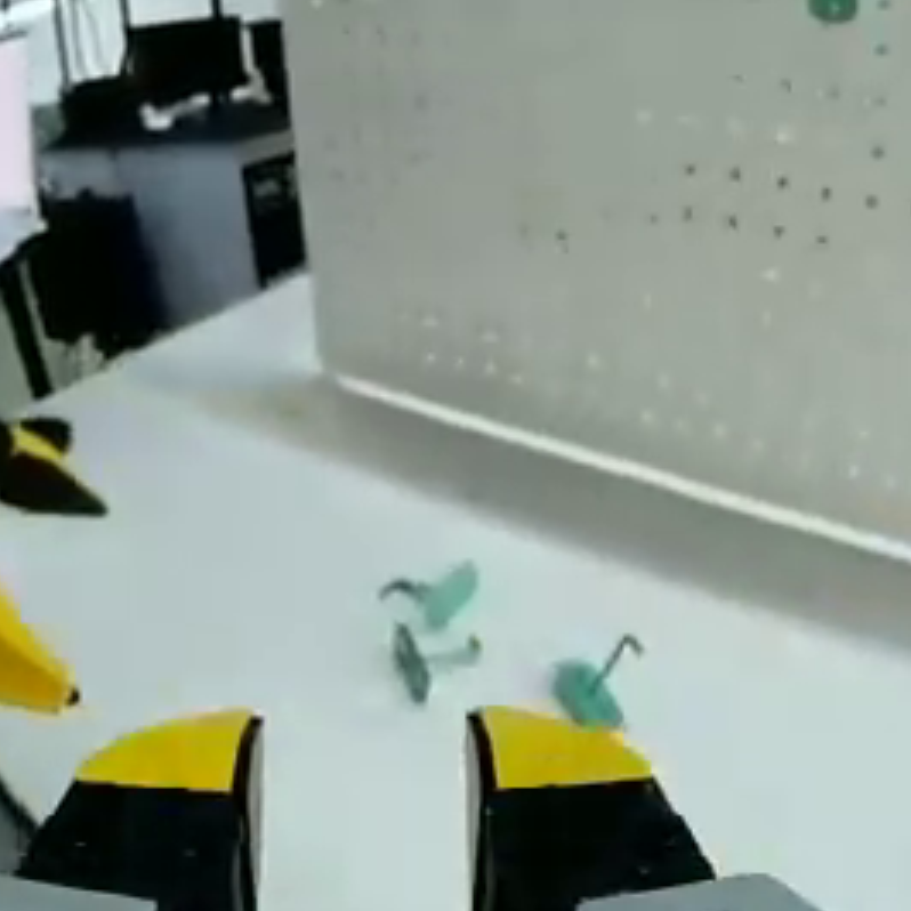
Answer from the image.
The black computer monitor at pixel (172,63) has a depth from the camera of 276 centimeters.
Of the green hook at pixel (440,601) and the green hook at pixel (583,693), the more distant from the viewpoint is the green hook at pixel (440,601).
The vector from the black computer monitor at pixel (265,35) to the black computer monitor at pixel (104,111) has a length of 134 centimeters.
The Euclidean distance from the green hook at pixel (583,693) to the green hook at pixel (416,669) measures 8 centimeters.
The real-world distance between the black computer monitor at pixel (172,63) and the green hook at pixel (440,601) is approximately 290 centimeters.
